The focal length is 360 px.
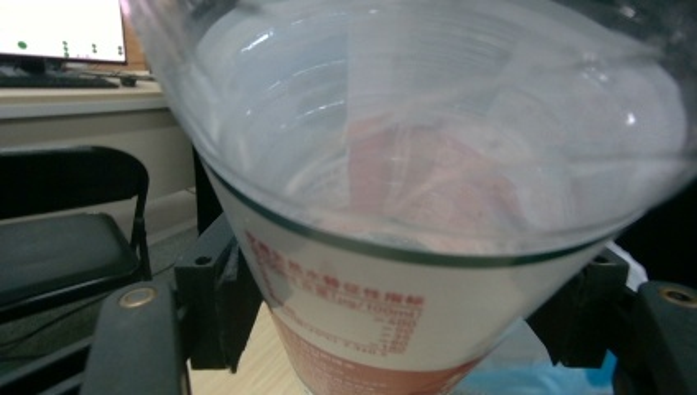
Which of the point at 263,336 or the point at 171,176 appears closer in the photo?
the point at 263,336

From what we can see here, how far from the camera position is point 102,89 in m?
1.421

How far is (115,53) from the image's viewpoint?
164.8 cm

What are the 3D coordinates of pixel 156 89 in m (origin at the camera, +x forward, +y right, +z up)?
(1.549, -0.838, 0.472)

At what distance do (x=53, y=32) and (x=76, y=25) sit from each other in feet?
0.294

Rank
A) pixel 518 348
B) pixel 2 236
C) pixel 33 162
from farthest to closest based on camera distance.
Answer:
pixel 2 236 → pixel 33 162 → pixel 518 348

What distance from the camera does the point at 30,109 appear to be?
44.64 inches

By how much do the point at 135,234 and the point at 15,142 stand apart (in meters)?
0.580

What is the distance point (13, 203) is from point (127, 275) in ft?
1.026

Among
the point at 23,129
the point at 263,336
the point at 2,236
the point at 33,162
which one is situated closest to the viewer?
the point at 263,336

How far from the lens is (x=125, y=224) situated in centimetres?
137.0

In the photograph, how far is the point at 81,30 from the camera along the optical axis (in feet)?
4.970

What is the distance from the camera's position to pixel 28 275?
2.732ft

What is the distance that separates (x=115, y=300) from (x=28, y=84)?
1.698 metres

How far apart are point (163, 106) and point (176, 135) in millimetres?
166

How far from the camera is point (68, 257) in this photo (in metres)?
0.913

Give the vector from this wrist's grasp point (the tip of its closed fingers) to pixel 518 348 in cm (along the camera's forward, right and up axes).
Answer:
(8.1, 8.3, -7.5)

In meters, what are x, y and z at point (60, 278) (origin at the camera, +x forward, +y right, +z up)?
(0.843, -0.688, -0.193)

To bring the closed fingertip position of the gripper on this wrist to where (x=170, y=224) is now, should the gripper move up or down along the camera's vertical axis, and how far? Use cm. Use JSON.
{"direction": "down", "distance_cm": 13.6}

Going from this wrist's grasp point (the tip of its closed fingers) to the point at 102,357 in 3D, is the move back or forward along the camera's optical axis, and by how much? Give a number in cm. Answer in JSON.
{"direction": "back", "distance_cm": 6.2}

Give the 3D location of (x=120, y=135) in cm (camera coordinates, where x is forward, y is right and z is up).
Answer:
(144.7, -93.1, 25.3)

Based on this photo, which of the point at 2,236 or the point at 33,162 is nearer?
the point at 33,162

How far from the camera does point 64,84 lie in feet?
4.398

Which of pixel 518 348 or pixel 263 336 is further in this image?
pixel 263 336

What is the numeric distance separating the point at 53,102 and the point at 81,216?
0.414 meters

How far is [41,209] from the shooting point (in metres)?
0.761

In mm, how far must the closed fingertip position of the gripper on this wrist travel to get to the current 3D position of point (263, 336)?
437
